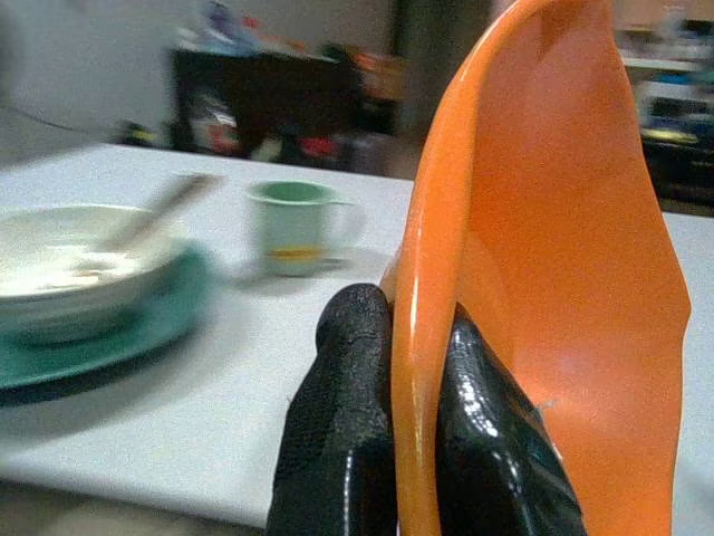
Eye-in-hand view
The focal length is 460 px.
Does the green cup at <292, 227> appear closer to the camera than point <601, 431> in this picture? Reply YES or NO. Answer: NO
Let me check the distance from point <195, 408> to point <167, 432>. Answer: about 0.022 meters
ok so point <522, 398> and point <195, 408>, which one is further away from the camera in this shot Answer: point <195, 408>
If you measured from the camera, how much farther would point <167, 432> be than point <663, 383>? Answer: about 0.086 meters
